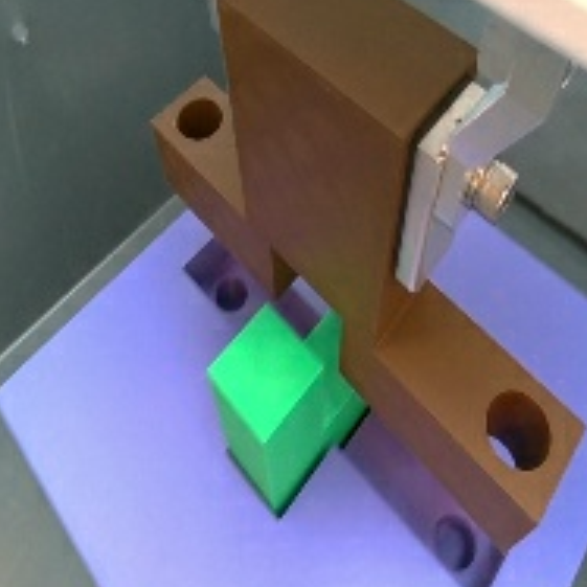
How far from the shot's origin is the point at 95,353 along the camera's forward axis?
24.2cm

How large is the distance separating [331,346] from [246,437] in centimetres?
6.3

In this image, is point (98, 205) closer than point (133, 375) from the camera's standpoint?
No

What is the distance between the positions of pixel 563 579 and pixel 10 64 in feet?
1.060

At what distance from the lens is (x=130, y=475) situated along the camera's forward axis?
0.705 ft

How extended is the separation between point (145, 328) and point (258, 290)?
65 millimetres

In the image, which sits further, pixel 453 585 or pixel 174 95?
pixel 174 95

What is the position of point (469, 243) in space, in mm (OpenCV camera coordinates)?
(96, -21, 264)

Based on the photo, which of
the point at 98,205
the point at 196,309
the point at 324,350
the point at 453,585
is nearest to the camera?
the point at 453,585

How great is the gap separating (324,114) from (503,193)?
43 millimetres

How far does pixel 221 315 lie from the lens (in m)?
0.250

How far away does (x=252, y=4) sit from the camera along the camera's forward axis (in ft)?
0.394

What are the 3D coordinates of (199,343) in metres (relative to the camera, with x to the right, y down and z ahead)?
(-0.046, 0.018, 0.243)

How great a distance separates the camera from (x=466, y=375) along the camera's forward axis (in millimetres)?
154

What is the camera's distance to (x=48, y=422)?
22.7 centimetres

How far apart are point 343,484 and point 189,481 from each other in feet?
0.217

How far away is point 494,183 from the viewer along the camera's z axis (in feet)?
0.350

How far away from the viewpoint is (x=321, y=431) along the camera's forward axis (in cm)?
20.8

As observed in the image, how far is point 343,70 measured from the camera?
10.9cm

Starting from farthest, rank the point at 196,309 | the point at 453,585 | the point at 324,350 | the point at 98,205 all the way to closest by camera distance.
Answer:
the point at 98,205 > the point at 196,309 > the point at 324,350 > the point at 453,585

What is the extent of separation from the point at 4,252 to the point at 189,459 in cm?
16.1

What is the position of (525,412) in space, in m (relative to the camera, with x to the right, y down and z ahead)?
(0.075, 0.029, 0.156)

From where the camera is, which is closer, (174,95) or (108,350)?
(108,350)
